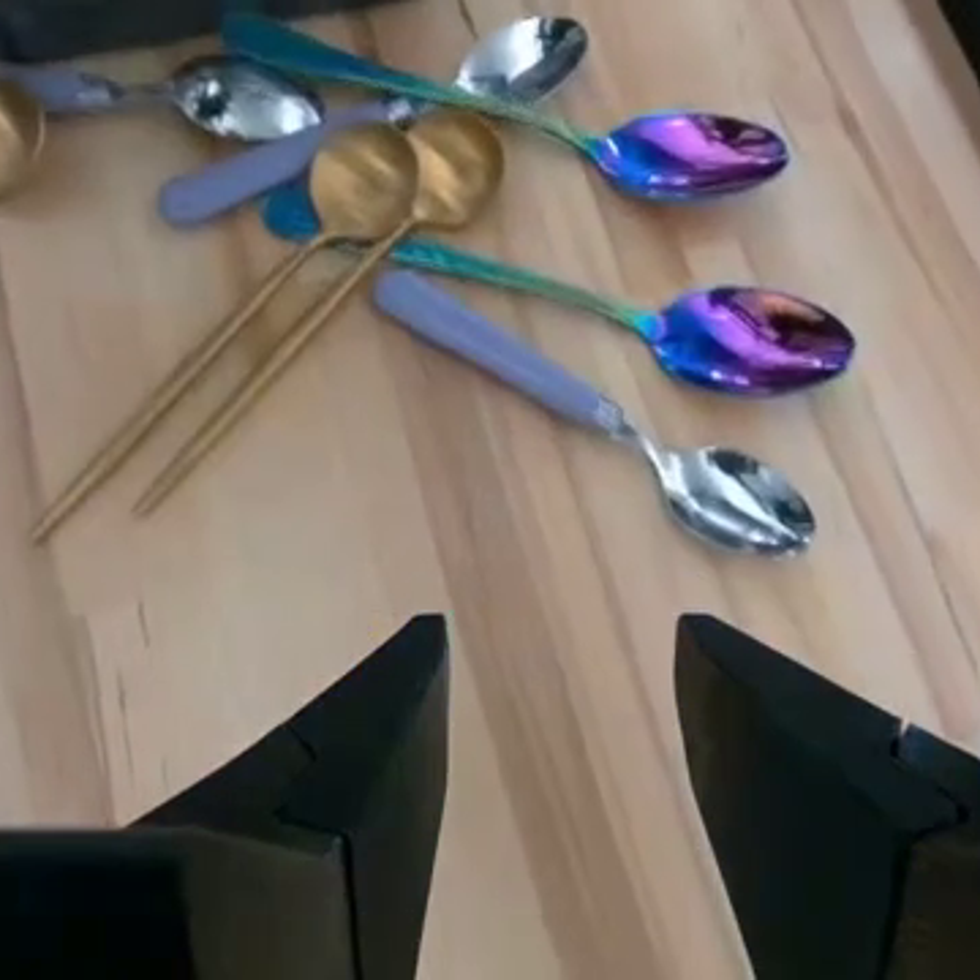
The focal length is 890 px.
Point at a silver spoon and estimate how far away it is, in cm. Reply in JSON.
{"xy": [736, 502], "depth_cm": 29.2}
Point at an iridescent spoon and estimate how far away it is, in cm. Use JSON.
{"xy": [681, 153], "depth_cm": 31.7}
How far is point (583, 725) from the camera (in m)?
0.278
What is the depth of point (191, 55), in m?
0.323
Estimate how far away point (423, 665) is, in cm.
8.8
